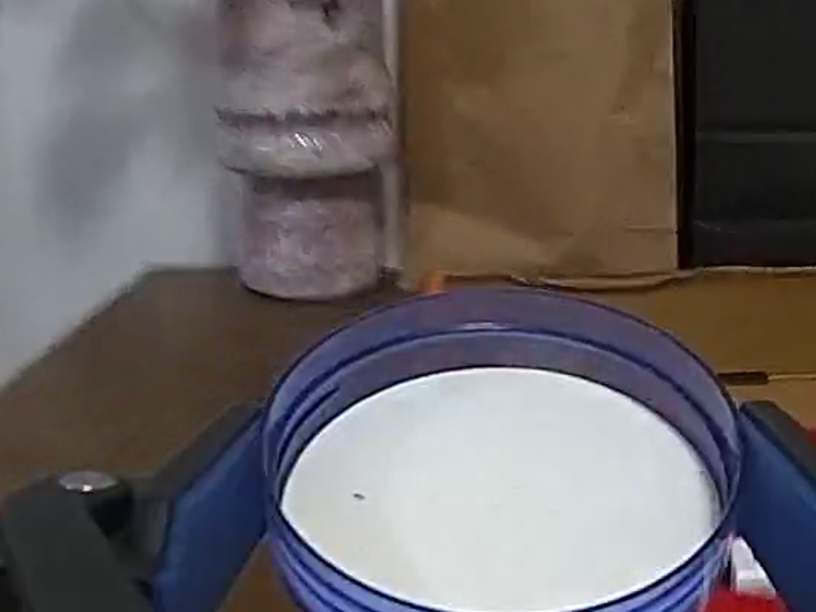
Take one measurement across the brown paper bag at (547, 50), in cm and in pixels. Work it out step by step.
Physical span ≈ 20.9 cm
Endpoints: (399, 52), (672, 49)
Span in pixels = √((672 − 399)² + (52 − 49)²) = 273 px
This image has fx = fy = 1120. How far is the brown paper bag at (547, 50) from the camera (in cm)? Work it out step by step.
Depth = focal length × physical span / span in pixels = 1120 × 20.9 / 273 = 85.7 cm
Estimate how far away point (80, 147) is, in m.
0.932
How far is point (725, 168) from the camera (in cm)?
78.4
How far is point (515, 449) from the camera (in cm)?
14.2
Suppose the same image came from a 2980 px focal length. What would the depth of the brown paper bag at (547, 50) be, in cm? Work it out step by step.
Depth = focal length × physical span / span in pixels = 2980 × 20.9 / 273 = 228.1 cm
